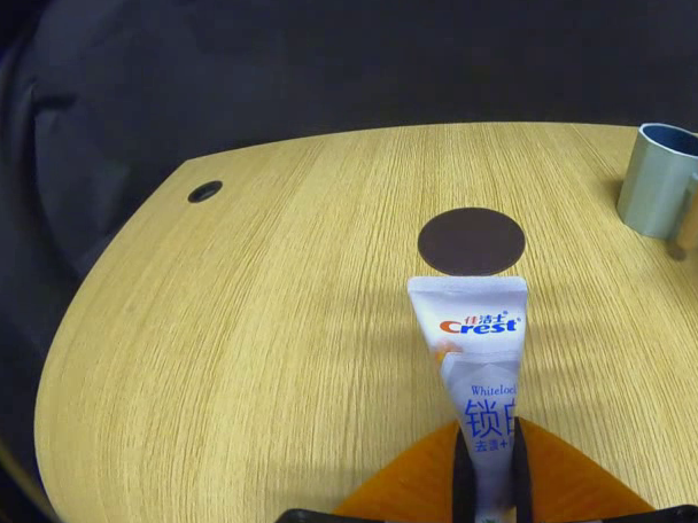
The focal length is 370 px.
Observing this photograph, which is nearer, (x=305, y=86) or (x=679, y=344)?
(x=679, y=344)

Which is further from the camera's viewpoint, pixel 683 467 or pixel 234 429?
pixel 234 429

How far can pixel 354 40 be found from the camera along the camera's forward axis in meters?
0.39

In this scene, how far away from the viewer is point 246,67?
0.45 metres

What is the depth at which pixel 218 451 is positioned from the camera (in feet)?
0.64

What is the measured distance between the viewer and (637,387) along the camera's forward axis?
0.484 feet

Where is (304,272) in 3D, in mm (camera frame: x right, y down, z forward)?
(-36, 9, 292)

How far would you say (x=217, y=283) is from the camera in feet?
1.02

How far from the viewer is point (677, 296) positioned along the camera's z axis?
0.586 ft

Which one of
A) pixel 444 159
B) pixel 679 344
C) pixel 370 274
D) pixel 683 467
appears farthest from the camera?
pixel 444 159

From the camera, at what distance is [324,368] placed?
0.22 metres

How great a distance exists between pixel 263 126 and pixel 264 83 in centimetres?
8.0

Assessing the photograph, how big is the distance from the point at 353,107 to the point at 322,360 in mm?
394

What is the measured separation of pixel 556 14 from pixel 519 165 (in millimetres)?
233

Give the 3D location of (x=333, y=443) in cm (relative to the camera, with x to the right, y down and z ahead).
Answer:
(-1.7, 11.1, 18.2)

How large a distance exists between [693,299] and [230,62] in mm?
624

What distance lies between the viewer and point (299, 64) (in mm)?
433

